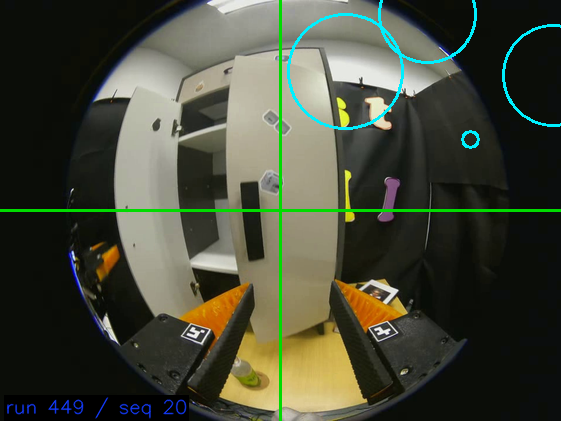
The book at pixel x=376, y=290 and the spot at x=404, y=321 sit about 64.1 cm from each other.
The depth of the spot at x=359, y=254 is 99.0 cm.
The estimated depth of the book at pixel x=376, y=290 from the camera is 54.4 cm.
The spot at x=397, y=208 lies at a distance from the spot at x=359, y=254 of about 40.7 cm.
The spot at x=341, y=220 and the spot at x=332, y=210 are 4.6 cm apart.
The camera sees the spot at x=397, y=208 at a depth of 90.8 cm.
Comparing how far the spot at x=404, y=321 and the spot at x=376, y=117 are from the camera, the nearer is the spot at x=404, y=321.
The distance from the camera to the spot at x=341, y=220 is 41.4 cm.
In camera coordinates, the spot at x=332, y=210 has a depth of 39.3 cm.
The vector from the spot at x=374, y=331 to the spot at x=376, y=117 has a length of 118.7 cm.
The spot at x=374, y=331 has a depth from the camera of 5.8 cm.
